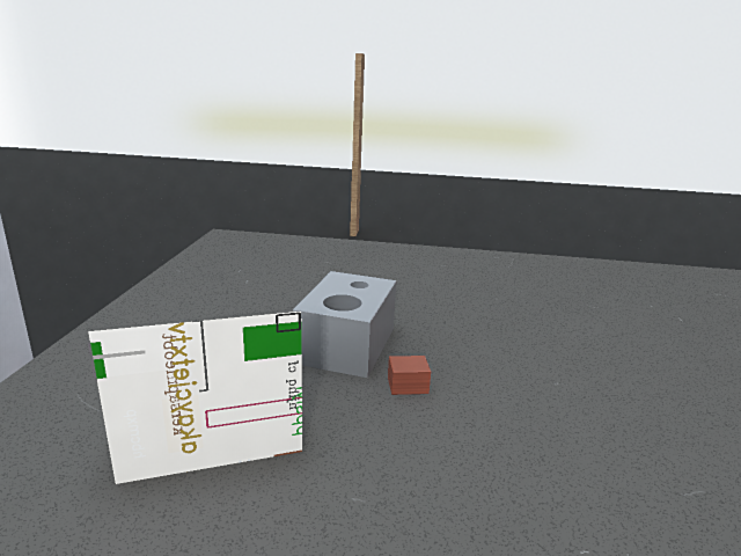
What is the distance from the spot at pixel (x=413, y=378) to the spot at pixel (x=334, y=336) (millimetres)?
Roughly 61 mm.

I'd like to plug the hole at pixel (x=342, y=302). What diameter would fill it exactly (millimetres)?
Roughly 27 mm.

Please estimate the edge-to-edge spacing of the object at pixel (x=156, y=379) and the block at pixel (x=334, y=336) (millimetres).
Roughly 11 mm.

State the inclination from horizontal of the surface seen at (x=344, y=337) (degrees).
Roughly 90°.

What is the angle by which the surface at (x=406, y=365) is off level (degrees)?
Roughly 1°.

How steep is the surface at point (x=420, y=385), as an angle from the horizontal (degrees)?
Roughly 90°.

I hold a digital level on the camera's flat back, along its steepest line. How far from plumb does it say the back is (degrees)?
Roughly 22°.

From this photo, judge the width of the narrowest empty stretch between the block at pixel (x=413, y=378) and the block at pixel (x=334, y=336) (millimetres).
Roughly 13 mm.

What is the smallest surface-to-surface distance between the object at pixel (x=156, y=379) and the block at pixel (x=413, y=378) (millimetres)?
Roughly 66 mm.

